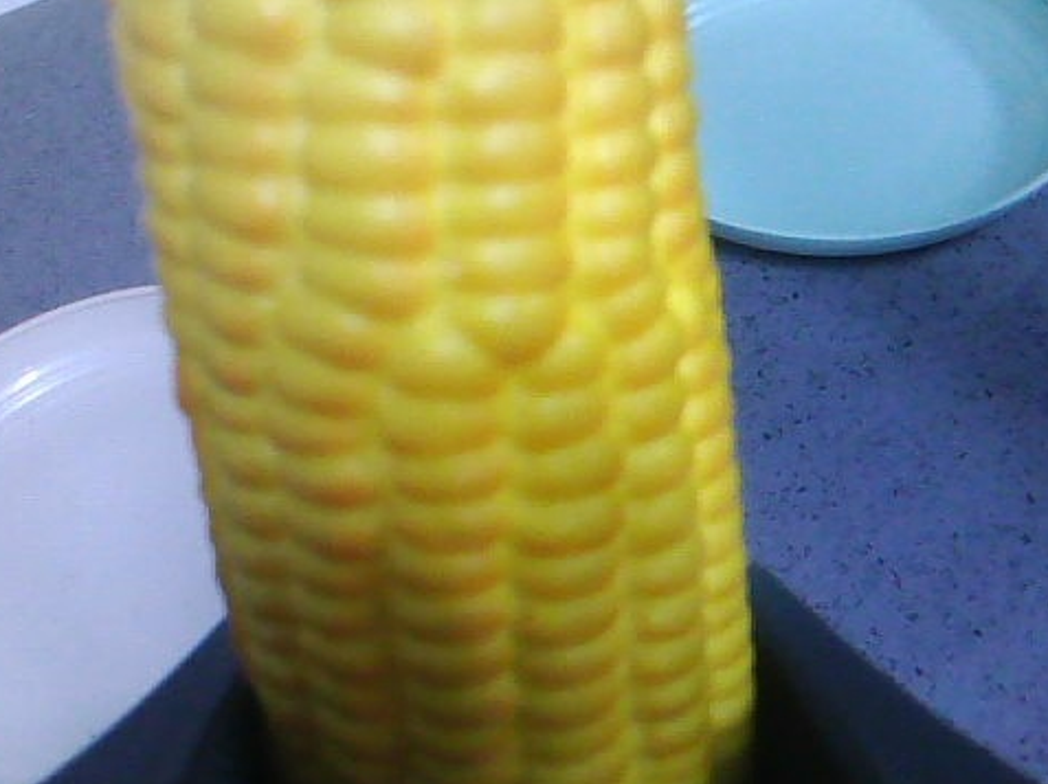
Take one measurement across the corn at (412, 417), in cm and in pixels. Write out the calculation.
True span: about 4.2 cm
Edges: (196, 445), (728, 377)
Apparent span = sqrt((728 - 196)^2 + (445 - 377)^2) = 536 px
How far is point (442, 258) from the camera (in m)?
0.07
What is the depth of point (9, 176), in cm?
50.0
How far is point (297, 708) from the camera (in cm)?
8.7
